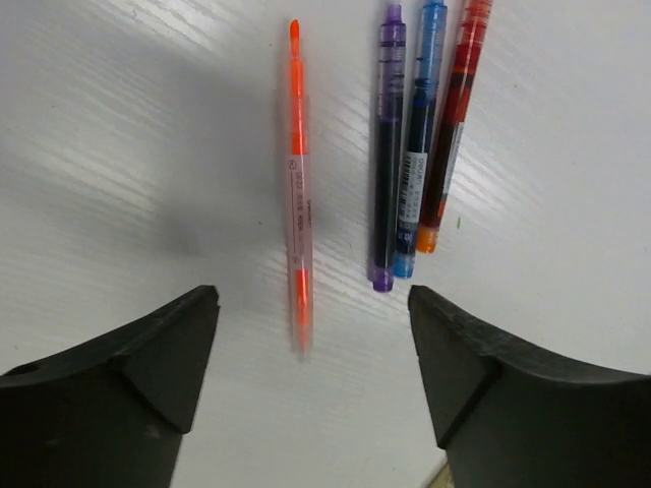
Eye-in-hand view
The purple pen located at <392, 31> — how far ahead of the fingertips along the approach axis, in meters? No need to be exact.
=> 0.07 m.
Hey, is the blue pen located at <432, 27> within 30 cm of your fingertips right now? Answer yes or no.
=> Yes.
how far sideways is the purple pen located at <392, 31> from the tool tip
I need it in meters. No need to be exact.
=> 0.03 m to the right.
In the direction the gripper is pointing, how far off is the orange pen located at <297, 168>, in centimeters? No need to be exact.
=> 4 cm.
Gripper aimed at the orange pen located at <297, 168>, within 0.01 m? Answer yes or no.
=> No.
